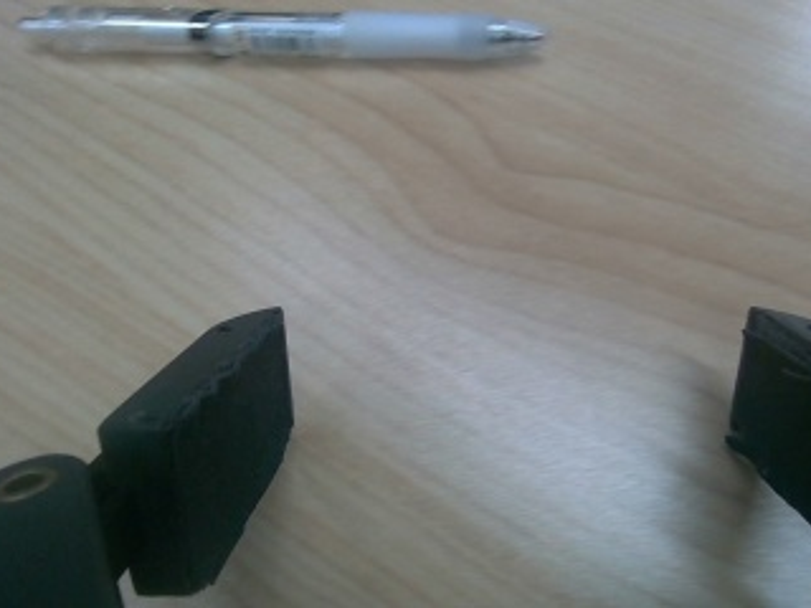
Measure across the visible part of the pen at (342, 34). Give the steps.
Real size ≈ 14.9 cm
Endpoints: (18, 29), (543, 38)
Size in pixels = √((543 − 18)² + (38 − 29)²) = 525 px
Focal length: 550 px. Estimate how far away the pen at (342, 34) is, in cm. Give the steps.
Distance = focal length × real size / size in pixels = 550 × 14.9 / 525 = 15.6 cm
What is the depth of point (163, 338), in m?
0.11
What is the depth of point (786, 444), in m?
0.08
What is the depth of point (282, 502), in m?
0.10
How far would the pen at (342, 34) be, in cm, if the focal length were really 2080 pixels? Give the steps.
Distance = focal length × real size / size in pixels = 2080 × 14.9 / 525 = 59.0 cm
